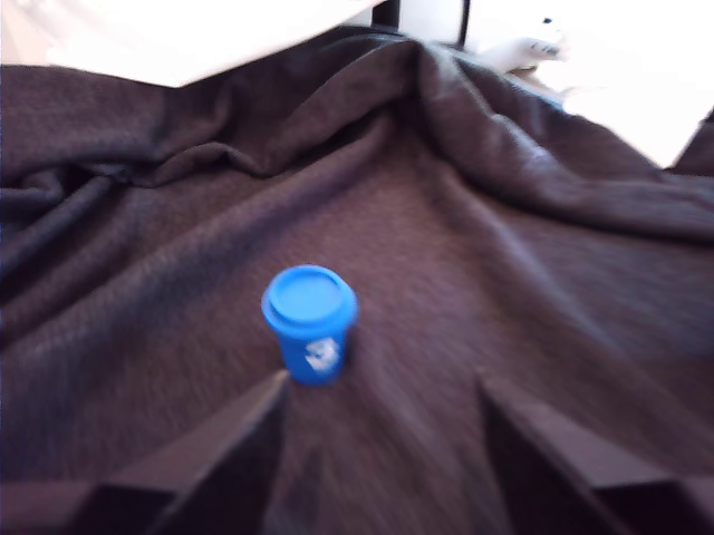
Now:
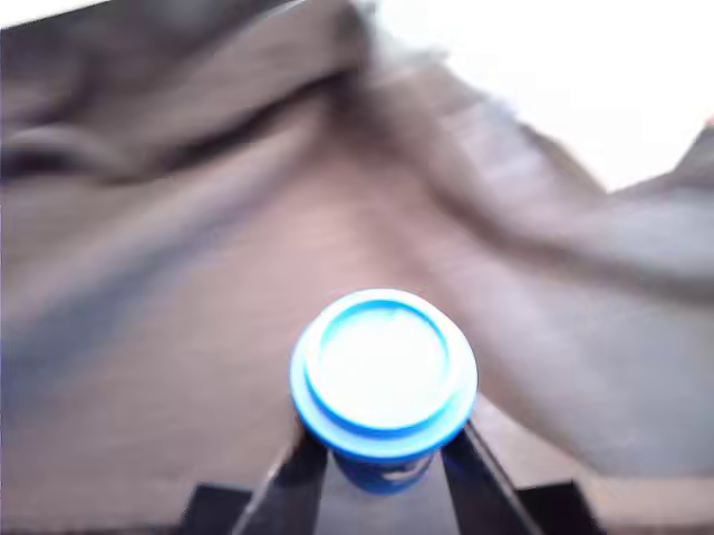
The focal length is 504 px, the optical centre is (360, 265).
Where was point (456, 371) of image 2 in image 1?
moved
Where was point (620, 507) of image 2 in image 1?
on the gripper
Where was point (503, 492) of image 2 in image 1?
on the gripper
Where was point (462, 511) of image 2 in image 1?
on the gripper
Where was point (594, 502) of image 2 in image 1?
on the gripper
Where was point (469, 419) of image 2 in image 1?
on the gripper
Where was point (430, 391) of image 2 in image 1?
moved
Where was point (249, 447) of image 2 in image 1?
on the gripper
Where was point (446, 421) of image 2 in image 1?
moved
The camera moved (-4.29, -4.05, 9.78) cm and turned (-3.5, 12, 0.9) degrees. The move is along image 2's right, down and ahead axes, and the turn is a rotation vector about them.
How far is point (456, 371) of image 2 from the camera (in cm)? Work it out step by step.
Same point in image 1: it moved, so can't triangulate
Depth: about 9.0 cm
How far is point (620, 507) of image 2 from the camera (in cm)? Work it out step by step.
Same point in image 1: it moves with the camera, so can't triangulate
Depth: about 5.3 cm
